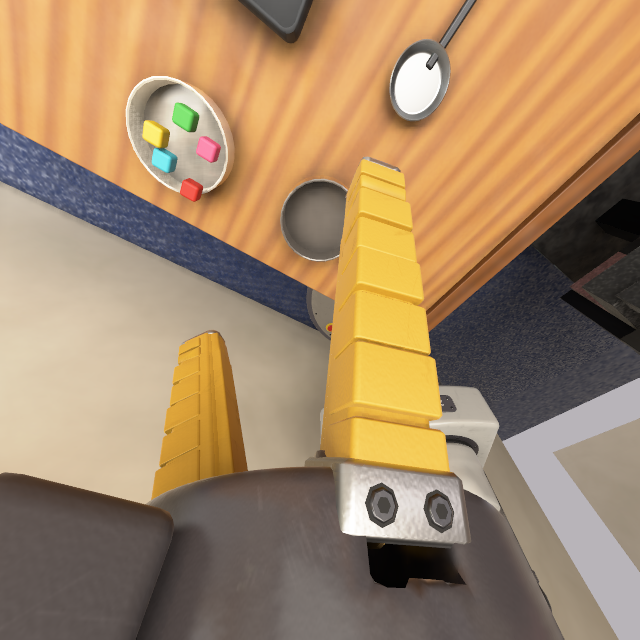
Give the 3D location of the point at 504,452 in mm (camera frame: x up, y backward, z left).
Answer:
(-853, -1587, -1188)

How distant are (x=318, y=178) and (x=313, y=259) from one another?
3.65 inches

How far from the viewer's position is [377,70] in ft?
0.775

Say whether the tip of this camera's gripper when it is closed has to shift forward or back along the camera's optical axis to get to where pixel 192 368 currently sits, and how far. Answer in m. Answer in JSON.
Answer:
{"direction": "back", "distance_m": 0.024}

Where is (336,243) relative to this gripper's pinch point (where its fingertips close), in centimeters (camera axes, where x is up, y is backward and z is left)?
(10.2, -19.4, -2.3)

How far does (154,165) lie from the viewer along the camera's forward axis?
0.244 meters

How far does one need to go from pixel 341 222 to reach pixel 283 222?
0.245 feet

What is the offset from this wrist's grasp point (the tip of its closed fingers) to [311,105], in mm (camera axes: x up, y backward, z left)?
(217, -110, 8)

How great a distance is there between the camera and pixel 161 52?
0.228 m

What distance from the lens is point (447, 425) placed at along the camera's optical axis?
40.3cm

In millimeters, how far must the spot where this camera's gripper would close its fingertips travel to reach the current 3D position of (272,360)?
956

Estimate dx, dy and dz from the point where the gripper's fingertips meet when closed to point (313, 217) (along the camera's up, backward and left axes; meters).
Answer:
(0.129, -0.174, 0.008)

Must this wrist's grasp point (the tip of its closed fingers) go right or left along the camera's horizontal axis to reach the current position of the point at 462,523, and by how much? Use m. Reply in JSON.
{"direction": "right", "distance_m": 0.021}

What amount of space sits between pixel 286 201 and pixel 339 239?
0.285ft

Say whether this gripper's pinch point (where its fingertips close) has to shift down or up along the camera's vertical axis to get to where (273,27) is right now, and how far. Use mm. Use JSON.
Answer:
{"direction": "up", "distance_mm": 242}

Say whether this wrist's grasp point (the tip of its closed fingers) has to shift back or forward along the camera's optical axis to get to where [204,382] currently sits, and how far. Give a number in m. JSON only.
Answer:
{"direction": "back", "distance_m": 0.032}

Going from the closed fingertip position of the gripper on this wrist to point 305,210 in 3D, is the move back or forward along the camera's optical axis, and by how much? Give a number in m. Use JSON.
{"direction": "forward", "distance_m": 0.169}

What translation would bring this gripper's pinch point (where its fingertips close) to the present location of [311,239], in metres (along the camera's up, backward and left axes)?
(0.107, -0.191, 0.011)

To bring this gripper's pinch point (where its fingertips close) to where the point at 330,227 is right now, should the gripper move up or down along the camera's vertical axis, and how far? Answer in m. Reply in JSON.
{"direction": "up", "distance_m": 0.119}

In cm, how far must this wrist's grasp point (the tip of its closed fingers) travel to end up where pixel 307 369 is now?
102.3
